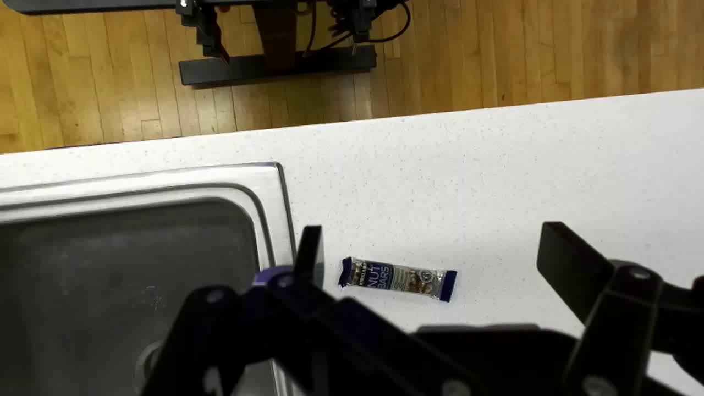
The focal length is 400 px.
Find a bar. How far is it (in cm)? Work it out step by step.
Location: (397, 278)
Endpoints: (341, 270), (454, 286)
Size in pixels = sqrt((454 - 341)**2 + (286 - 270)**2) = 114 px
True size ~ 16.2 cm
Depth = focal length * true size / size in pixels = 400 * 16.2 / 114 = 56.8 cm
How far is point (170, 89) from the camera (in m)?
1.307
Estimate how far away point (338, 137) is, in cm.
53.1
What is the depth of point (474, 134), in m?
0.559
